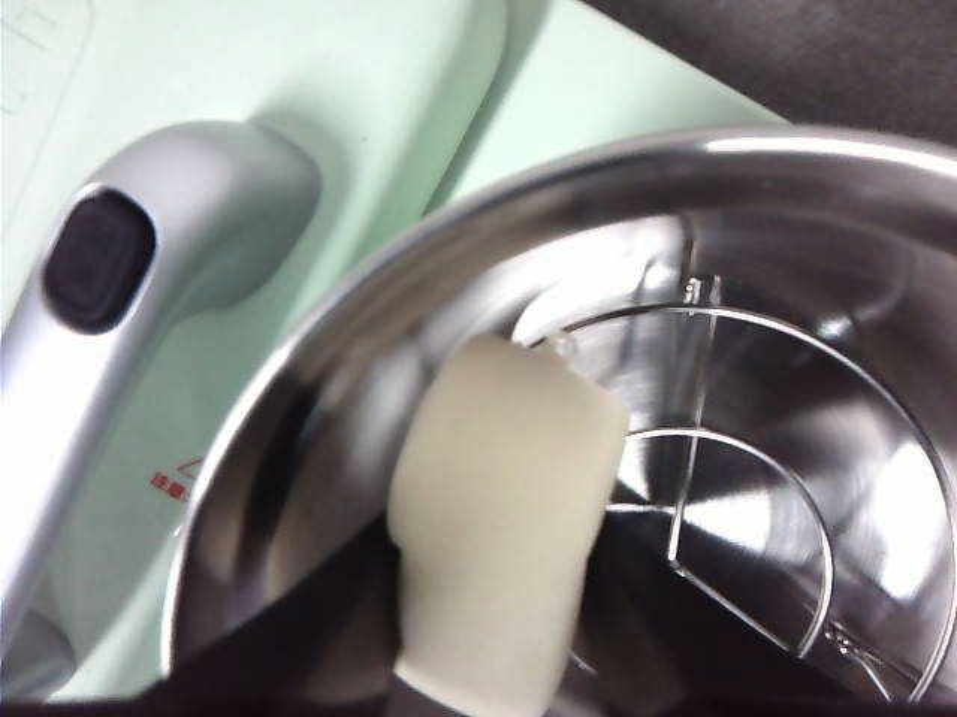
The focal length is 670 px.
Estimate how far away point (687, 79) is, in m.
0.158
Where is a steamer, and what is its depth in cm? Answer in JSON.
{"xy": [450, 224], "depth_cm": 8.6}
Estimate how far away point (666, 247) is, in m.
0.134
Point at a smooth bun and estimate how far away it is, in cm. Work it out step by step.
Pixel: (501, 510)
Opposite edges: (388, 501), (588, 554)
Span in the image = √((588 − 388)² + (554 − 501)²) = 207 px
Actual span ≈ 3.1 cm
Depth = focal length × actual span ÷ span in the image = 670 × 3.1 ÷ 207 = 10.0 cm
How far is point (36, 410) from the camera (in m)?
0.109
